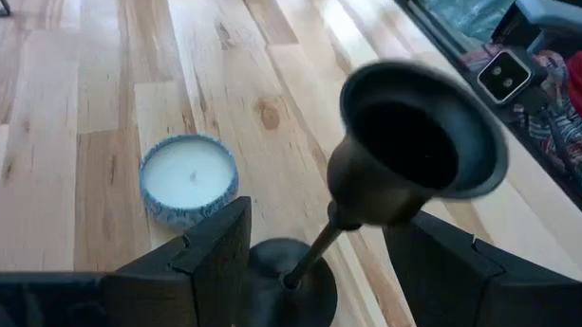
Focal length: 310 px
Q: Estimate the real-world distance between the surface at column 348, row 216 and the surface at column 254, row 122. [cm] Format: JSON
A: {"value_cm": 20.5}
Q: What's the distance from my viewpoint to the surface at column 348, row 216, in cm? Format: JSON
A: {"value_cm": 8.2}
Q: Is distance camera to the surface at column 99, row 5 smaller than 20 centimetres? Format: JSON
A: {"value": false}
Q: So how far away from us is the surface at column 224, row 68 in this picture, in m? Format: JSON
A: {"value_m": 0.309}
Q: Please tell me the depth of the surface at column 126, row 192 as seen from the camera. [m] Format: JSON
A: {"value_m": 0.218}
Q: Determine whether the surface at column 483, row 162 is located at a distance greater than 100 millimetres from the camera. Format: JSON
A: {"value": false}
